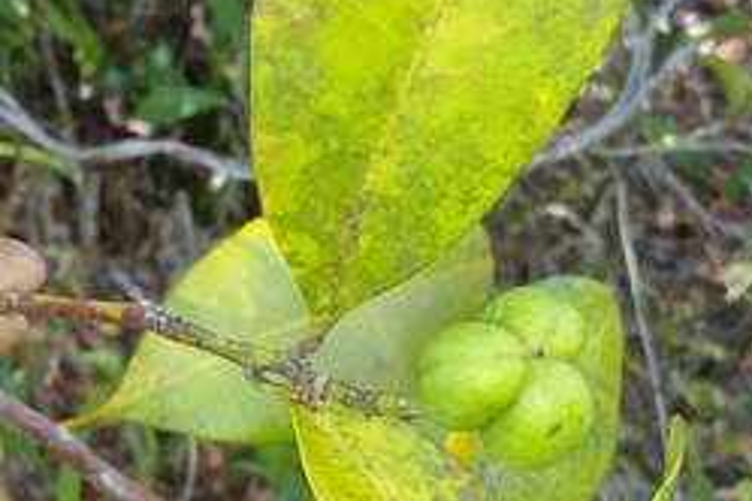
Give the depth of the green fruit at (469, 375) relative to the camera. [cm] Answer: 30.4
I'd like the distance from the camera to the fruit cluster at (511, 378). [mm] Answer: 304
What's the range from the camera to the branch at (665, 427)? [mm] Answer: 608
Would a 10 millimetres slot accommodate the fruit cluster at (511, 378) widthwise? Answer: No
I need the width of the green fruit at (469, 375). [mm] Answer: 15
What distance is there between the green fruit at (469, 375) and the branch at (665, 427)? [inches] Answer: 12.2
